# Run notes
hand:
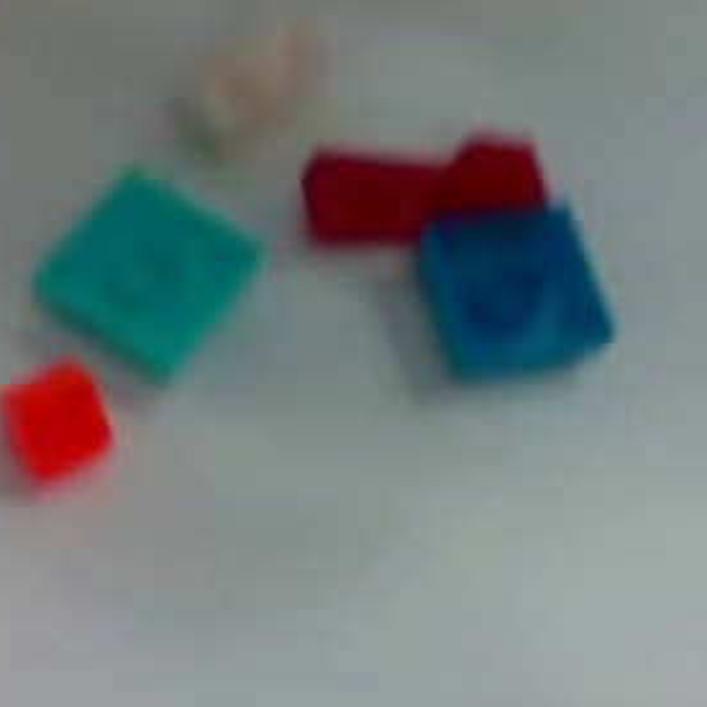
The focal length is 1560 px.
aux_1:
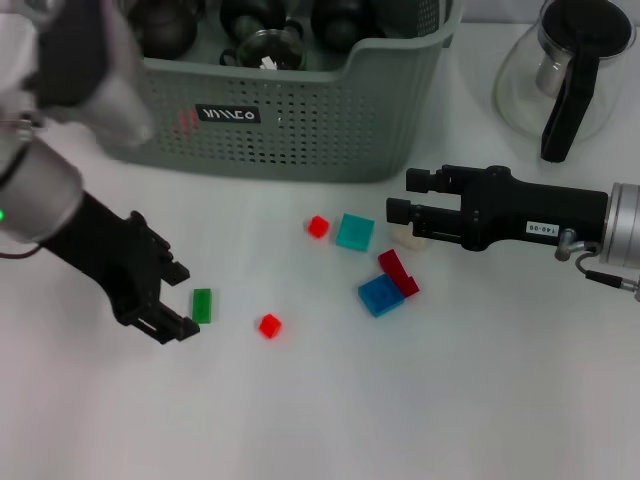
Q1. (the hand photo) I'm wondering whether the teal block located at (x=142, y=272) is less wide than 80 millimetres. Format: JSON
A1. {"result": true}

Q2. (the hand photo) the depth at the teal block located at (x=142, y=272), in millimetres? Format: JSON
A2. {"result_mm": 296}

